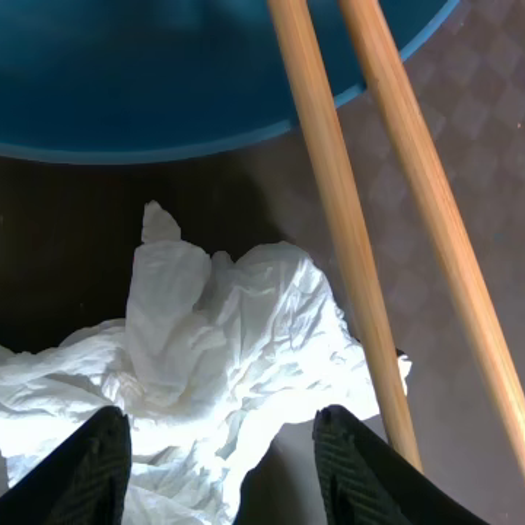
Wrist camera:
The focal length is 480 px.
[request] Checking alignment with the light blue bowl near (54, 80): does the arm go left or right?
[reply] left
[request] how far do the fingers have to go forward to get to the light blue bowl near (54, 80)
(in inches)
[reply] ~2.5 inches
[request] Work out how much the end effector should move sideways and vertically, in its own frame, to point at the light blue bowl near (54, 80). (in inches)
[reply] left 1.7 inches / up 2.4 inches
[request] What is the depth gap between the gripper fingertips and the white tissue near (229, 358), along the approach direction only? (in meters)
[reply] ~0.021 meters
